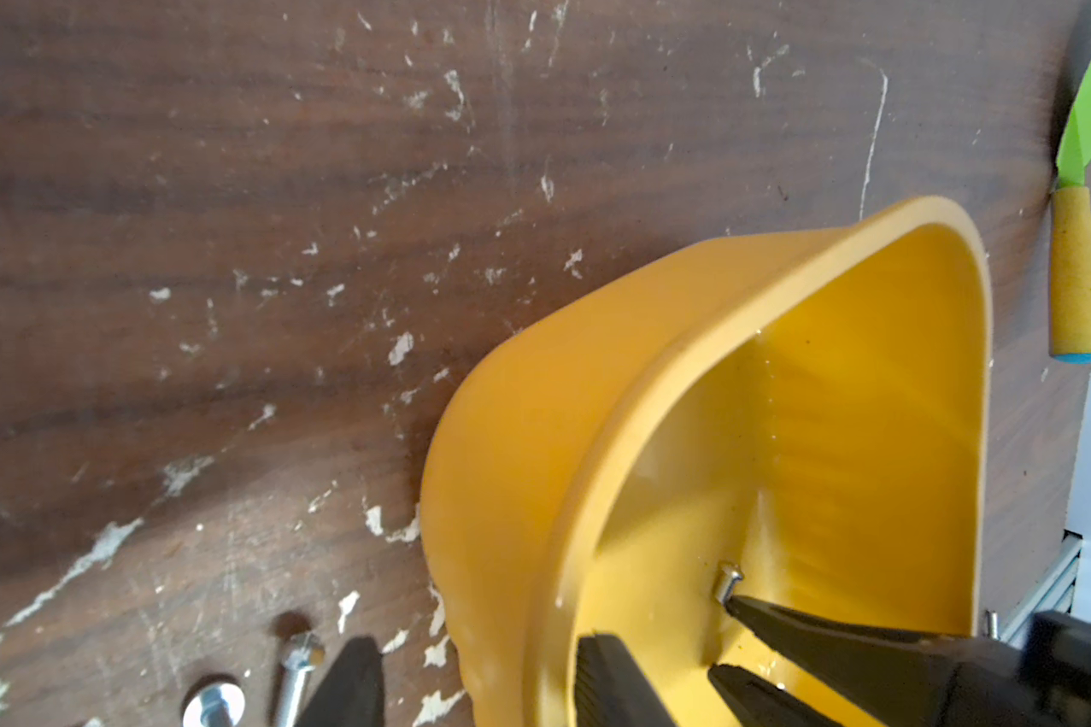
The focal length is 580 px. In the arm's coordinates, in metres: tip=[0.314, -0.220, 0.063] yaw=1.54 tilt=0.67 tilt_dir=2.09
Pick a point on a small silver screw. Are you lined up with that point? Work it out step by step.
Small silver screw: at (213, 712)
Where the gripper would land if it went straight down: (473, 666)
Error right in the image ≈ -0.033 m
Error up in the image ≈ -0.024 m
Image right, in the arm's axes = (cos(yaw), sin(yaw)) = (cos(1.54), sin(1.54)) = (0.031, 1.000)
Image up, in the arm's axes = (-sin(yaw), cos(yaw)) = (-1.000, 0.031)
Move = error right × image right + error up × image up = -0.033 × (0.031, 1.000) + (-0.024) × (-1.000, 0.031) = (0.023, -0.034) m
New position = tip + move = (0.314, -0.220) + (0.023, -0.034) = (0.337, -0.254) m
Distance to move = √(0.023² + (-0.034)²) = 0.041 m
Lined up (within 0.02 m)? 0.041 ≥ 0.02, so no
